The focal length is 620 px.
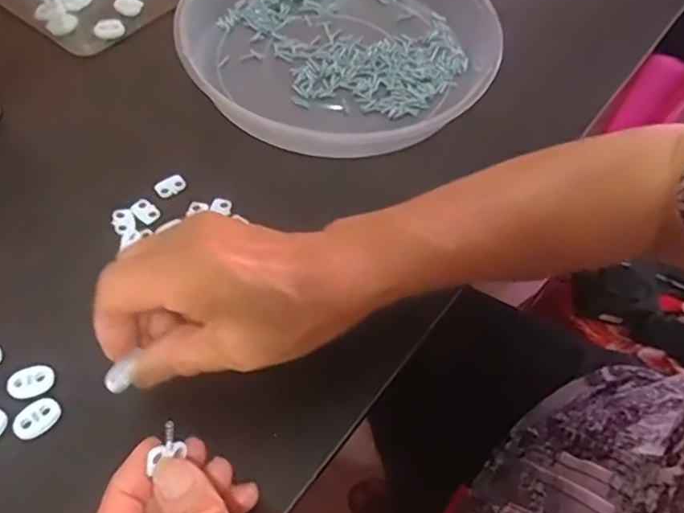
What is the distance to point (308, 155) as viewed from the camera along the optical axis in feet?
1.382

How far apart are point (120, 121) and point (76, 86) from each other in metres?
0.044

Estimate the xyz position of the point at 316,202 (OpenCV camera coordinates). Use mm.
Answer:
(-19, -39, 434)

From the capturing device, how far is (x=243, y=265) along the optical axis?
0.248 meters

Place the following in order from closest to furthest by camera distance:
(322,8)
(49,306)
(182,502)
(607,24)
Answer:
(182,502), (49,306), (322,8), (607,24)

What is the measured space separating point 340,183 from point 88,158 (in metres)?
0.189

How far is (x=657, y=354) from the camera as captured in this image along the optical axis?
71.3 cm

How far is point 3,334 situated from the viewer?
0.399 m

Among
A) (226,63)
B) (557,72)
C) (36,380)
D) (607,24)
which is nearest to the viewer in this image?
(36,380)

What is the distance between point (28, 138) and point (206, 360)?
10.71 inches

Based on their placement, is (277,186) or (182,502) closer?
(182,502)

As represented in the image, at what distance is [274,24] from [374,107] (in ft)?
0.396

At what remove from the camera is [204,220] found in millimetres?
273

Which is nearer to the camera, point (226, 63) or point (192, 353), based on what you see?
point (192, 353)

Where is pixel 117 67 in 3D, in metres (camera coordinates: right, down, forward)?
(-0.173, -0.146, 0.457)

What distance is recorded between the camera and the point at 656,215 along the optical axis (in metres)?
0.322

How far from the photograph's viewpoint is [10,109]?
0.428 metres

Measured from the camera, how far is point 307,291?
261mm

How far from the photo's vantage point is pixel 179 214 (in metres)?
0.384

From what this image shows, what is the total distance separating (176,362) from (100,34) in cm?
31.8

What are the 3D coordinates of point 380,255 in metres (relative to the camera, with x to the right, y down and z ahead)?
(0.017, -0.001, 0.280)

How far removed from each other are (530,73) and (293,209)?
65.5 centimetres

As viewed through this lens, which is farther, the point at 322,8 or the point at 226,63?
the point at 322,8
